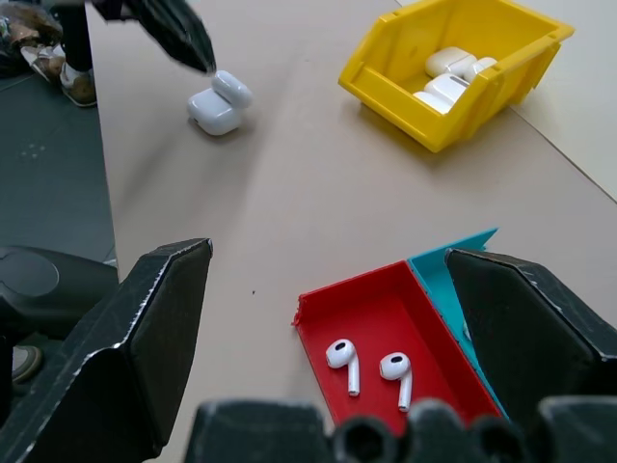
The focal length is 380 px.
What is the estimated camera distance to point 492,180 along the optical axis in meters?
0.312

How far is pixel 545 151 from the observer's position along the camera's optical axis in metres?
0.335

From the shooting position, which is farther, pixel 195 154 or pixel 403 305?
pixel 195 154

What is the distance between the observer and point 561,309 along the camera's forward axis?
2.55 inches

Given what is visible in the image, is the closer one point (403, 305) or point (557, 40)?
point (403, 305)

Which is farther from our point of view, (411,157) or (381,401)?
(411,157)

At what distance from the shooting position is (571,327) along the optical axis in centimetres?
6.2

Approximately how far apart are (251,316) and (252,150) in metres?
0.150

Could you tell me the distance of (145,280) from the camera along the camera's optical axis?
6.9 cm

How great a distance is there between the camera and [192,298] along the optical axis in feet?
0.279

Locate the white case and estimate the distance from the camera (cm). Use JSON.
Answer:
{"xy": [220, 104], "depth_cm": 32.4}

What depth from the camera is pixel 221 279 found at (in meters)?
0.248

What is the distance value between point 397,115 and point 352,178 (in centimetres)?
6.5

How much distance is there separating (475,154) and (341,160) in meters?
0.119

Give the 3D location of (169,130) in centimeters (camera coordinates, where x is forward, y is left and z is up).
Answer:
(33.2, 11.8, 8.7)

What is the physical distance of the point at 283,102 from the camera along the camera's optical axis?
36.3cm

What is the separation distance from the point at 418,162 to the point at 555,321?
0.896ft

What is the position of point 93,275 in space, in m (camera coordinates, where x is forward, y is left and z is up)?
(0.420, 0.234, -0.051)
